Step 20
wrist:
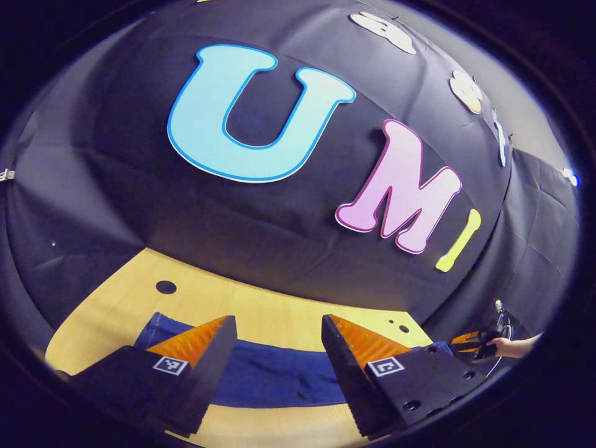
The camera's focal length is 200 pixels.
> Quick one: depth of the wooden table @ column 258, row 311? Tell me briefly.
The depth is 468 mm.
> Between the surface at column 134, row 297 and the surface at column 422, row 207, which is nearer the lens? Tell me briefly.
Closer: the surface at column 134, row 297
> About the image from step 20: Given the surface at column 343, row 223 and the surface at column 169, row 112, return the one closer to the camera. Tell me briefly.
The surface at column 169, row 112 sits closer.
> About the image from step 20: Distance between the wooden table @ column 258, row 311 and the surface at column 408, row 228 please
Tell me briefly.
It comes to 464 mm.
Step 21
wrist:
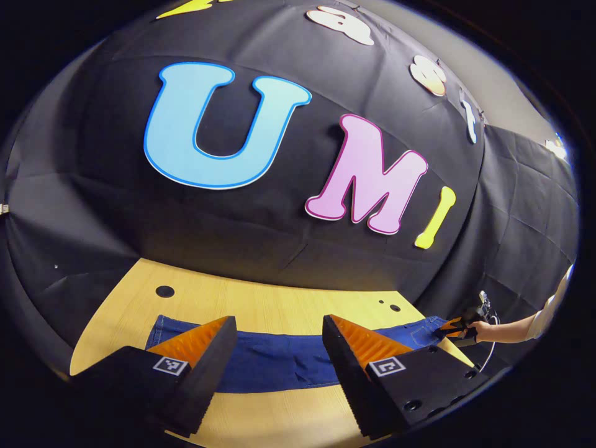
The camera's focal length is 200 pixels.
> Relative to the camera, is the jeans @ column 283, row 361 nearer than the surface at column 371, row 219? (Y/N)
Y
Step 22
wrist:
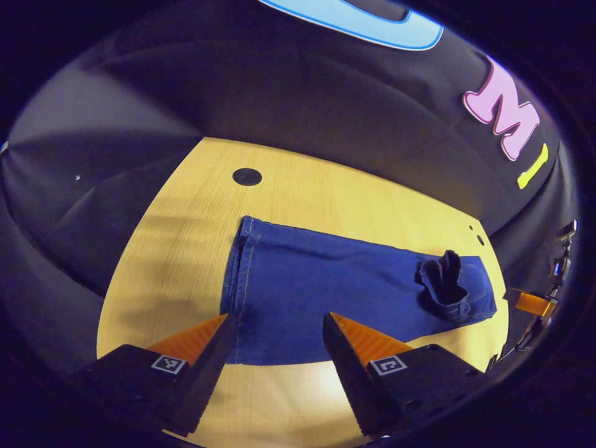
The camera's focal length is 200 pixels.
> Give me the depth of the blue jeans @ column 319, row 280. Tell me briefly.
Somewhere near 269 mm.
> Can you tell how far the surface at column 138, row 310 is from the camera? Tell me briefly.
Around 162 mm.
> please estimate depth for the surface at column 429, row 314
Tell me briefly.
280 mm or so.
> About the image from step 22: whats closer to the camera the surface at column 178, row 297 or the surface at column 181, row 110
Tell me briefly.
The surface at column 178, row 297, I think.
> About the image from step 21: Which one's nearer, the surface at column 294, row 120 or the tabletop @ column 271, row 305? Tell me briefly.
The surface at column 294, row 120 is closer.
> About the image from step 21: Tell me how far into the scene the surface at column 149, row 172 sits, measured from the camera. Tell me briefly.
342 mm.
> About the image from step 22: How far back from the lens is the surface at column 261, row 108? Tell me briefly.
292 mm or so.
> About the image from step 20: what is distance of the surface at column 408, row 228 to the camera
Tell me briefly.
Close to 465 mm.
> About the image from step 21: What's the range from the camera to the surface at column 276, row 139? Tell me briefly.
Estimated at 380 mm.
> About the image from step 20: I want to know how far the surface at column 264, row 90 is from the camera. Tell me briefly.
About 289 mm from the camera.
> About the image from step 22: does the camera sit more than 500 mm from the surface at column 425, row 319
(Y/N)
N
